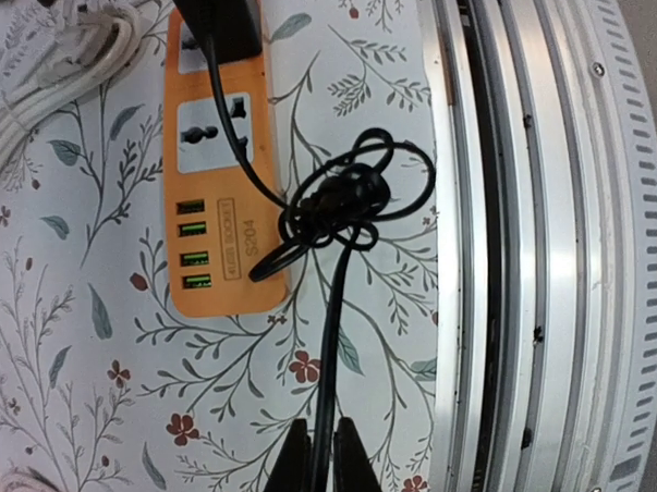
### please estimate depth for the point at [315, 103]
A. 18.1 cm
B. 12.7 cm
A

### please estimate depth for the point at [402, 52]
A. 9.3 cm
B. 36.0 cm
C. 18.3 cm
C

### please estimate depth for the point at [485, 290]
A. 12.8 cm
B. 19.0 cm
B

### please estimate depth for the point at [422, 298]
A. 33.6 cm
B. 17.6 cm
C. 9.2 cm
B

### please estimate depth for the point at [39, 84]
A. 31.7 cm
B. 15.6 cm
B

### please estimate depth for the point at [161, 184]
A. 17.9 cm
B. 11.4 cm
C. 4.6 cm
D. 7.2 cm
A

